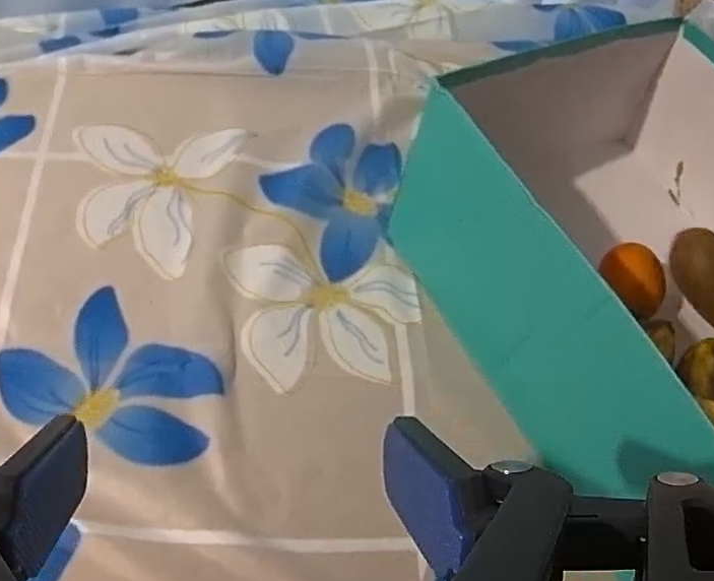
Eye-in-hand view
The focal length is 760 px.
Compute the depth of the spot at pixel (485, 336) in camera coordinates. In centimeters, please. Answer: roughly 36.2 cm
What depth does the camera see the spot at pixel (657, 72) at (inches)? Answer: roughly 17.5 in
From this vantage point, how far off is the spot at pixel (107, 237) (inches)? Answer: roughly 15.0 in
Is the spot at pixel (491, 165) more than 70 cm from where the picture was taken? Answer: no
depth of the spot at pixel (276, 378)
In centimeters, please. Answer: roughly 35.3 cm
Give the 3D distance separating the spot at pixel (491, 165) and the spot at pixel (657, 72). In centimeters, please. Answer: roughly 21.0 cm
